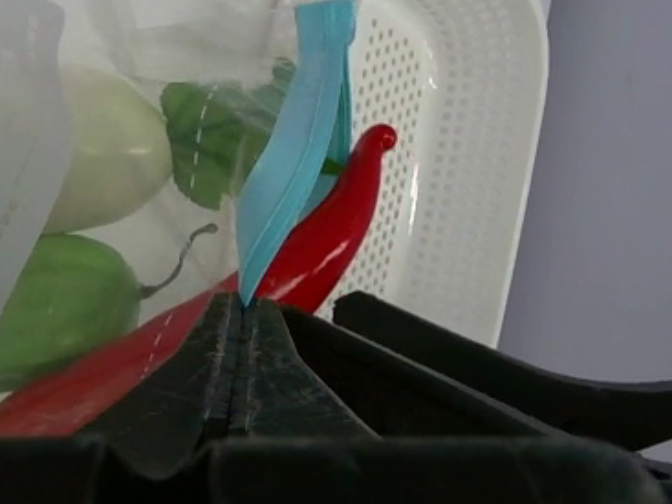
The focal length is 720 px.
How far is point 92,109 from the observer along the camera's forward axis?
0.703ft

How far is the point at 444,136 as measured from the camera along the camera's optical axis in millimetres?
564

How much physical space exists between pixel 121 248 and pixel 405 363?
127 mm

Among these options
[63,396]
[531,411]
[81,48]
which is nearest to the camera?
[63,396]

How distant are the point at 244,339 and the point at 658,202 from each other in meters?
0.66

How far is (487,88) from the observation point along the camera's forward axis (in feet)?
1.79

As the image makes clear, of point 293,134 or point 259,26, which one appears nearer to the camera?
point 293,134

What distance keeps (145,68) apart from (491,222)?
0.30 m

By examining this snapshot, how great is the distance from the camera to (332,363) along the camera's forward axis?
0.14 m

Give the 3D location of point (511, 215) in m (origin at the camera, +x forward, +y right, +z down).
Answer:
(0.540, 0.128, -0.027)

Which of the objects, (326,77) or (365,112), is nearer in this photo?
(326,77)

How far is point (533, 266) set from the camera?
76.1 cm

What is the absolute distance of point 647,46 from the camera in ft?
2.33

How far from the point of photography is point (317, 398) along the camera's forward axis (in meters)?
0.09

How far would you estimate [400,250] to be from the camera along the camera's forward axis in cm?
56.6

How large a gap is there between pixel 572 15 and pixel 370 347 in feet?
2.31

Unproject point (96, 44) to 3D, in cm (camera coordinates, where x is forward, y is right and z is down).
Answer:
(32.2, -11.1, -9.6)

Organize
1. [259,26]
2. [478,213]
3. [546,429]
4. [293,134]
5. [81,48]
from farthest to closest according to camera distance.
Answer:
[478,213], [259,26], [81,48], [293,134], [546,429]

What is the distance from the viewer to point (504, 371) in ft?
0.73

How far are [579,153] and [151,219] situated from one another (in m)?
0.59

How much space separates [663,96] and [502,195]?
26.5 centimetres

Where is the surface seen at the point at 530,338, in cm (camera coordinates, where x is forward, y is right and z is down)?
(76.0, 19.8, 8.8)

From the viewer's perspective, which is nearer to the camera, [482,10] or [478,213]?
[482,10]
